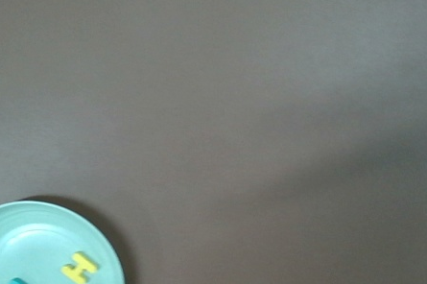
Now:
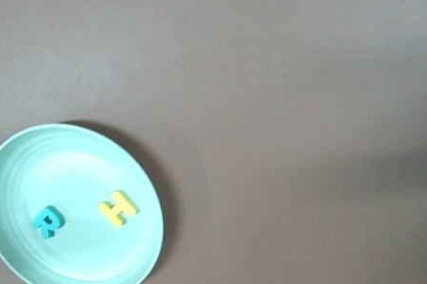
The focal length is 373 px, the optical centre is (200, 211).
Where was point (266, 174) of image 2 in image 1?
[204, 214]
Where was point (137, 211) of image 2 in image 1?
[98, 267]
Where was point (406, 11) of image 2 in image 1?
[284, 71]
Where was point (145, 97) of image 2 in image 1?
[89, 167]
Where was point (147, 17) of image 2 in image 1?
[81, 103]
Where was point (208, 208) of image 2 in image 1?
[161, 253]
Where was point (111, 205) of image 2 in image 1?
[73, 266]
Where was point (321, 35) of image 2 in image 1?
[225, 96]
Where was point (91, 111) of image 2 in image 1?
[44, 187]
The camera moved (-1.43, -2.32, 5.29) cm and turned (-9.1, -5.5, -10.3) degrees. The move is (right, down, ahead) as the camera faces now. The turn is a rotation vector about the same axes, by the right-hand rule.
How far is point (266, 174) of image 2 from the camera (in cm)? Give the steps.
Same point in image 1: (204, 214)
Lens distortion: small
Without the rotation = (204, 214) rotated by (9.1, 5.5, 10.3) degrees = (245, 158)
Disparity in x = 245 − 266 = -21 px
Pixels from centre = 245 − 200 = 45 px
Depth = (focal length × move right − pixels from centre × move ahead) ÷ disparity = (373 × (-1.43) − 45 × 5.29) ÷ (-21) = (-533.39 − 238.05) ÷ (-21) = -771.44 ÷ (-21) = 36.7 cm
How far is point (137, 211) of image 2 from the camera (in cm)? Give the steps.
Same point in image 1: (98, 267)
Lens distortion: small
Without the rotation = (98, 267) rotated by (9.1, 5.5, 10.3) degrees = (133, 192)
Disparity in y = 192 − 211 = -19 px
Pixels from centre = 192 − 211 = -19 px
Depth = (focal length × move down − pixels from centre × move ahead) ÷ disparity = (373 × (-2.32) − (-19) × 5.29) ÷ (-19) = (-865.36 − (-100.51)) ÷ (-19) = -764.85 ÷ (-19) = 40.3 cm
